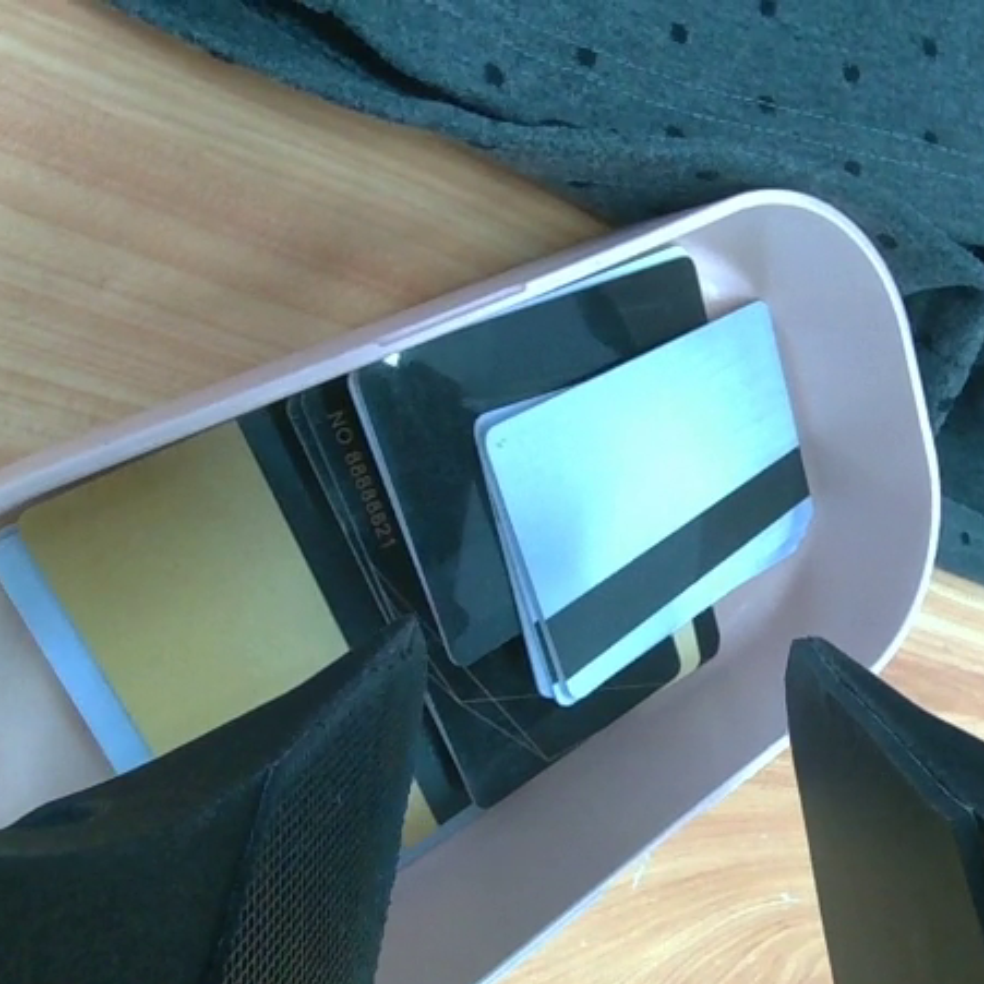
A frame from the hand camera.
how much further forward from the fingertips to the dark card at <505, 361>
approximately 47 mm
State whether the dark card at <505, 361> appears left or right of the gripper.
left
